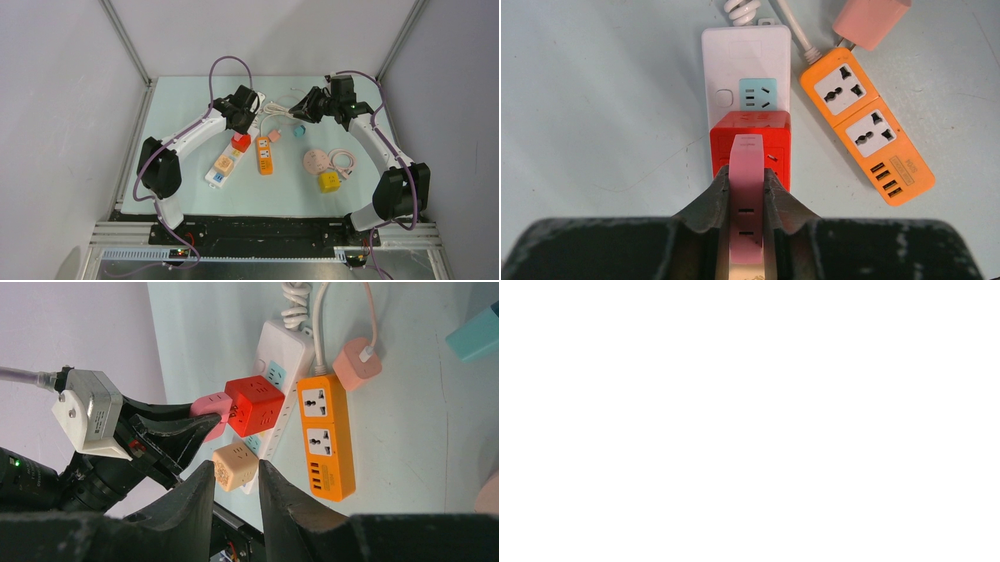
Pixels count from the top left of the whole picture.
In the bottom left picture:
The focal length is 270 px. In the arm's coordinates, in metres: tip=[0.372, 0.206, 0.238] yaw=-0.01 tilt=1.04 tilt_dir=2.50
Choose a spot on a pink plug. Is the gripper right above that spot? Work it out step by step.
Pink plug: at (210, 409)
Going straight down, the gripper lands at: (415, 404)
Gap right in the picture ≈ -0.161 m
Gap up in the picture ≈ -0.018 m
Picture right, in the arm's axes = (cos(yaw), sin(yaw)) = (cos(-0.01), sin(-0.01)) = (1.000, -0.010)
Picture up, in the arm's axes = (-sin(yaw), cos(yaw)) = (0.010, 1.000)
Move = gap right × picture right + gap up × picture up = -0.161 × (1.000, -0.010) + (-0.018) × (0.010, 1.000) = (-0.161, -0.016) m
New position = tip + move = (0.372, 0.206) + (-0.161, -0.016) = (0.211, 0.190) m
Length of the move = √((-0.161)² + (-0.016)²) = 0.162 m
Lined up (within 0.02 m)? 0.162 ≥ 0.02, so no
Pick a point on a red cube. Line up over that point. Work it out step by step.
Red cube: at (255, 403)
Going straight down, the gripper lands at: (415, 404)
Gap right in the picture ≈ -0.150 m
Gap up in the picture ≈ -0.016 m
Picture right, in the arm's axes = (cos(yaw), sin(yaw)) = (cos(-0.01), sin(-0.01)) = (1.000, -0.010)
Picture up, in the arm's axes = (-sin(yaw), cos(yaw)) = (0.010, 1.000)
Move = gap right × picture right + gap up × picture up = -0.150 × (1.000, -0.010) + (-0.016) × (0.010, 1.000) = (-0.150, -0.015) m
New position = tip + move = (0.372, 0.206) + (-0.150, -0.015) = (0.222, 0.191) m
Length of the move = √((-0.150)² + (-0.015)²) = 0.151 m
Lined up already (within 0.02 m)? 0.151 ≥ 0.02, so no
